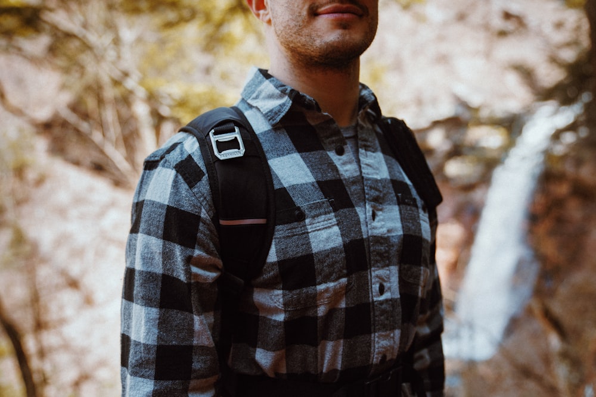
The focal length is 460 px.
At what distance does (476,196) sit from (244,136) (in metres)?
9.09

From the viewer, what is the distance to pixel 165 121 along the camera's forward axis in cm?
555

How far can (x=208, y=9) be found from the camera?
14.9ft

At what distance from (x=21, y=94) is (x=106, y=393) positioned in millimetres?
5852

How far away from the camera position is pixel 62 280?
27.5 ft

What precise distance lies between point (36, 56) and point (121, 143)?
5.78 feet

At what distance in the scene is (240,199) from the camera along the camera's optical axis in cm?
101

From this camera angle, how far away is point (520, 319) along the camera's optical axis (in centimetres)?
737

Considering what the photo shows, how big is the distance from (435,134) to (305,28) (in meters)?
9.27

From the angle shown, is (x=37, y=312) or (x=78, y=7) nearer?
(x=78, y=7)

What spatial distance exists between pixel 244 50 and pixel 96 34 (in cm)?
172

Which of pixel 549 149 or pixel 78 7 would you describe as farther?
pixel 549 149

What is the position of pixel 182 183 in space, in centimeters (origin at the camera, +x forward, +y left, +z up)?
(98, 25, 3)

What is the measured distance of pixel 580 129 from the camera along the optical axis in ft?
22.8

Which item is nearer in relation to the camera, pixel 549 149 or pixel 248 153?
pixel 248 153

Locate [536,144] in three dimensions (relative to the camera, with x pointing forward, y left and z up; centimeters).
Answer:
(805, -421, 95)

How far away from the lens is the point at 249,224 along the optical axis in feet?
3.33

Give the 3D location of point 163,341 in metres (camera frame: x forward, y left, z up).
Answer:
(0.97, 0.29, -0.31)

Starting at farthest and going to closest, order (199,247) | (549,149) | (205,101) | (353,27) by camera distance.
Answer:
(549,149) → (205,101) → (353,27) → (199,247)

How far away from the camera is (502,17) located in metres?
13.5

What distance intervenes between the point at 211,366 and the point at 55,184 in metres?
9.13

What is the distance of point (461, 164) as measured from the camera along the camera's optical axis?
9578 mm

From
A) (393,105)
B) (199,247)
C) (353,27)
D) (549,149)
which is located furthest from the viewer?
(549,149)
